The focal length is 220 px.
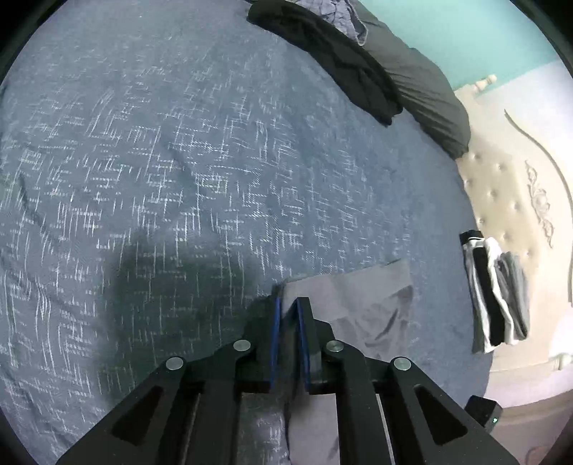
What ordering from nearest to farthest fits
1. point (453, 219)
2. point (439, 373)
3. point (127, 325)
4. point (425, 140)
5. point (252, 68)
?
point (127, 325), point (252, 68), point (439, 373), point (453, 219), point (425, 140)

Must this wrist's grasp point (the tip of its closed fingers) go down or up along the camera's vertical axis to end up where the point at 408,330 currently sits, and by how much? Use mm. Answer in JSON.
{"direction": "down", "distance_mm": 65}

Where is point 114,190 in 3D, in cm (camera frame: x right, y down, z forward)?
(-9.9, -3.1, 9.5)

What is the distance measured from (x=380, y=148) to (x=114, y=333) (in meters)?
0.41

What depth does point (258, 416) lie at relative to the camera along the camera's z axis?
0.12 metres

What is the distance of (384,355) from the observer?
7.30 inches

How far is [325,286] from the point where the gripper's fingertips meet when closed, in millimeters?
46

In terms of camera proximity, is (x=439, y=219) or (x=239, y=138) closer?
(x=239, y=138)

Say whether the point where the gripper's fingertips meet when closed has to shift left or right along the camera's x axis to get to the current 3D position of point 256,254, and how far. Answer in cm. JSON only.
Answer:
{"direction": "left", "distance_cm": 2.1}

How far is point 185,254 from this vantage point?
0.12 meters

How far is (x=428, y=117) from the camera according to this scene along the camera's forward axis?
59.7 cm

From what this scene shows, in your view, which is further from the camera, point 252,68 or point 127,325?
point 252,68

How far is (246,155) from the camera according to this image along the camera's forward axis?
159 millimetres

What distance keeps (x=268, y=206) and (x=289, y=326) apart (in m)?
0.08

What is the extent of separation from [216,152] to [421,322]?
12.80 inches

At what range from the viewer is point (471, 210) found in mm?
720

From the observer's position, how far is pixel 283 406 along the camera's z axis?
4.93 inches

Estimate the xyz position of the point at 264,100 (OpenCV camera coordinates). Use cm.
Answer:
(-2.5, -14.8, 19.2)

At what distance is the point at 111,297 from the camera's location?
3.29 inches

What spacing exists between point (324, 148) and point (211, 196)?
15.0cm

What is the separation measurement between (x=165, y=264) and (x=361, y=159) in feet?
0.86

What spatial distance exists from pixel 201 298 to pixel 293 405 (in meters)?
0.10

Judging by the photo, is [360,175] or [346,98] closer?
[360,175]

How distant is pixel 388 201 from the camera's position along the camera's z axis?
0.924 feet

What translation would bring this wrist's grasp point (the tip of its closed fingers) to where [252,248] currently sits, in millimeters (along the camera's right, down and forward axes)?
(-23, -33, 11)

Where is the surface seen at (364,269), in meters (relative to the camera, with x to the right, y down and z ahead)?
(0.072, 0.023, 0.202)

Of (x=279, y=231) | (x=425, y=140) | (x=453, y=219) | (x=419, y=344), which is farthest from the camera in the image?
(x=425, y=140)
